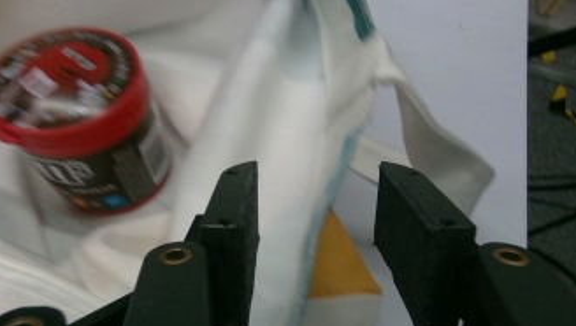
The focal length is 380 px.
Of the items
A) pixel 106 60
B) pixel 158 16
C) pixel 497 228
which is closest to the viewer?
pixel 106 60

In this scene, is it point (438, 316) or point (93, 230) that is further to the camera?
point (93, 230)

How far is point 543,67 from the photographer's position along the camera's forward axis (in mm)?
1207

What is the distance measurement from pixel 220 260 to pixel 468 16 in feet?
1.094

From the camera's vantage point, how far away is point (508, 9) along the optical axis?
0.336 m

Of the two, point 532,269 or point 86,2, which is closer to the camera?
point 532,269

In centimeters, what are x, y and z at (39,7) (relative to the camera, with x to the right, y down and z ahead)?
(-15.0, -9.4, 22.8)

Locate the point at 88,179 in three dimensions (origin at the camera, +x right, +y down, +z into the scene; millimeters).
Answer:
(-90, 8, 170)

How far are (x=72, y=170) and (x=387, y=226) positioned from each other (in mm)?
137

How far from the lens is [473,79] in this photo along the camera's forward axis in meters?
0.283

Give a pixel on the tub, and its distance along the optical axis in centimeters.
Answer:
[76, 116], 14.7 centimeters

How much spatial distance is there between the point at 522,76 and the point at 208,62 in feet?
0.764

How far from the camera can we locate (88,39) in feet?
0.558

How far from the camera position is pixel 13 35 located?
231 mm

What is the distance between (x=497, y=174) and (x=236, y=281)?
214 millimetres

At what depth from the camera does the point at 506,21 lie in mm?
326

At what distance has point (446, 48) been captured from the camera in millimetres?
301

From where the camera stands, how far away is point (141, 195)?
7.69 inches
